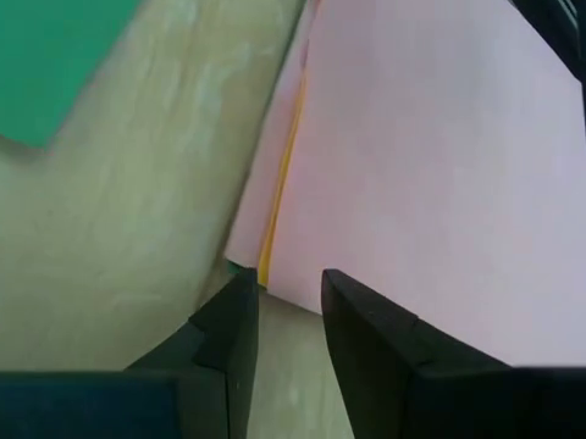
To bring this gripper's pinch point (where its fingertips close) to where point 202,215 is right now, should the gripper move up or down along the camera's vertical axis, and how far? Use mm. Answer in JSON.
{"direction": "up", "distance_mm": 21}

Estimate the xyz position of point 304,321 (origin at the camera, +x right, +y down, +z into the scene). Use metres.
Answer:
(0.004, 0.033, 0.131)

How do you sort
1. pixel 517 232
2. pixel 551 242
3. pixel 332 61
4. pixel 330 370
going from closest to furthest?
pixel 330 370
pixel 332 61
pixel 517 232
pixel 551 242

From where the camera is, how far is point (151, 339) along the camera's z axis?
9.9 cm

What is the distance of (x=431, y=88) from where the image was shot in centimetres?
19.8

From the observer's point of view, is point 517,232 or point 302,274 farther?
point 517,232

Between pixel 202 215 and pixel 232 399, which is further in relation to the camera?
pixel 202 215

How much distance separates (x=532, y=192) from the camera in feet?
0.817

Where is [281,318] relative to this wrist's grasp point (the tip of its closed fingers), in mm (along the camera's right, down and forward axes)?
(-4, 12, 16)

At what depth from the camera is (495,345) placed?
0.197 meters

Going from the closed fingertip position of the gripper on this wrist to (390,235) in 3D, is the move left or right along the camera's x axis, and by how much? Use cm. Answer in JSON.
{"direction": "right", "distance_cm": 3.8}

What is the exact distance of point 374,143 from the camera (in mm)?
165

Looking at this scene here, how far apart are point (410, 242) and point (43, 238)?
5.31 inches

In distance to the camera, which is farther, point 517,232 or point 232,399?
point 517,232

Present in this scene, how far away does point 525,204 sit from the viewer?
0.788 ft

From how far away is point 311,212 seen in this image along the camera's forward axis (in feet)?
0.457

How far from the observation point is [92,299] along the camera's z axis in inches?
3.61

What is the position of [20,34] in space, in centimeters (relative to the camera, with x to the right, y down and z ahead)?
(-6.5, -4.4, 8.9)

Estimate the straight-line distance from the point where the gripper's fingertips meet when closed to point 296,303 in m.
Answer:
0.022

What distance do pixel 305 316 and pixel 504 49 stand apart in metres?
0.222

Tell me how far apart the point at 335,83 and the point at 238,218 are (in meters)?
0.072

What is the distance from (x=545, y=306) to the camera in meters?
0.236

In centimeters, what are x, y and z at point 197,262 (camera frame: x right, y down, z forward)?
(-2.7, 1.2, 11.0)

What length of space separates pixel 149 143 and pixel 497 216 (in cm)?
18.5

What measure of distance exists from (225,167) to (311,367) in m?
0.070

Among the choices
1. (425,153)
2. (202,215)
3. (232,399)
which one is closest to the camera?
(232,399)
